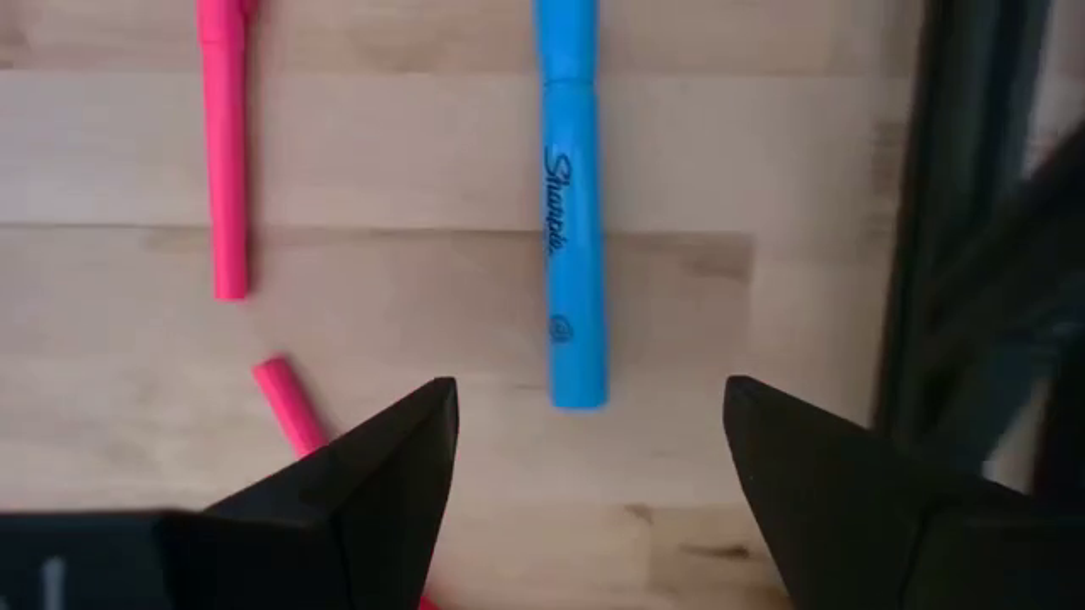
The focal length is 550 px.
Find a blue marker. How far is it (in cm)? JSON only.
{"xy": [560, 51], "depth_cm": 15.1}
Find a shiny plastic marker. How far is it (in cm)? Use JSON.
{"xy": [224, 44], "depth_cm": 15.8}
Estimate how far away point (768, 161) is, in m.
0.182
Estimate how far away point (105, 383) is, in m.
0.199
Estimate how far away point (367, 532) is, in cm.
6.5
